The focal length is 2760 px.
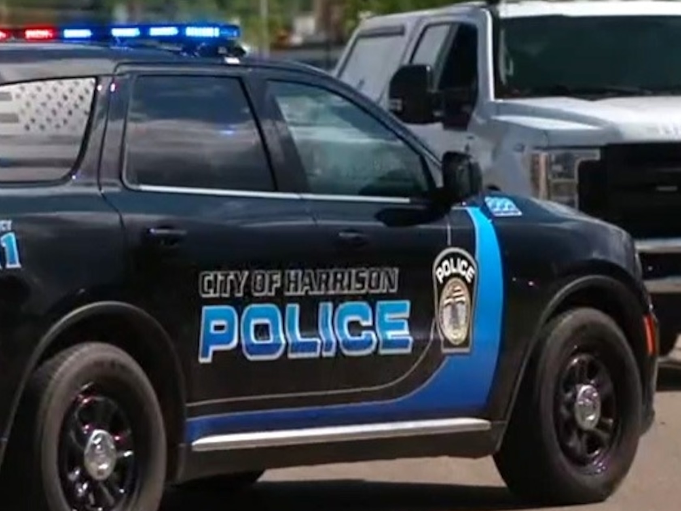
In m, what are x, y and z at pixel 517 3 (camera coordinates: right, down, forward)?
(1.12, -1.59, 17.51)

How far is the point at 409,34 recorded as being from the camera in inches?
731

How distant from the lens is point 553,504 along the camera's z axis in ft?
36.5

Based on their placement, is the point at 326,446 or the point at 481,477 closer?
the point at 326,446

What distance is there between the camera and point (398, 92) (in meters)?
16.5

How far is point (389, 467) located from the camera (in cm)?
1269

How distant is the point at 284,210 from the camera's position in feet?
33.0

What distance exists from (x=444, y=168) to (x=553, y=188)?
496 cm

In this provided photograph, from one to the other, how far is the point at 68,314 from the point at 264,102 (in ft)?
4.57

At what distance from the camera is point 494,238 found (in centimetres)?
1080

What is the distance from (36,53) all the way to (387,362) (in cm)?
188

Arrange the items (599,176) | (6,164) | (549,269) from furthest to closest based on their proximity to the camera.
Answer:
(599,176) → (549,269) → (6,164)

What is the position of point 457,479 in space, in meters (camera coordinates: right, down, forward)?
(0.52, 0.99, 12.20)

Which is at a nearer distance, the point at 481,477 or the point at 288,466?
the point at 288,466

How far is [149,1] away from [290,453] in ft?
162

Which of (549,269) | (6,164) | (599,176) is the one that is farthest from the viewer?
(599,176)

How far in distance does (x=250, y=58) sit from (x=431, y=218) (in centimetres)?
96

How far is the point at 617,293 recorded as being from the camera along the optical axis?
37.3 ft

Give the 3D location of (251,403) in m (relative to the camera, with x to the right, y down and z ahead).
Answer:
(-0.32, 0.53, 9.92)

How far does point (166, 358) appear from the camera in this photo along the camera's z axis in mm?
9590

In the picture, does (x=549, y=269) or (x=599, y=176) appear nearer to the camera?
(x=549, y=269)

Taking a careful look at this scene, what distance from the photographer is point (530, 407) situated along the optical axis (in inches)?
432

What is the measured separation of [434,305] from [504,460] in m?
0.88
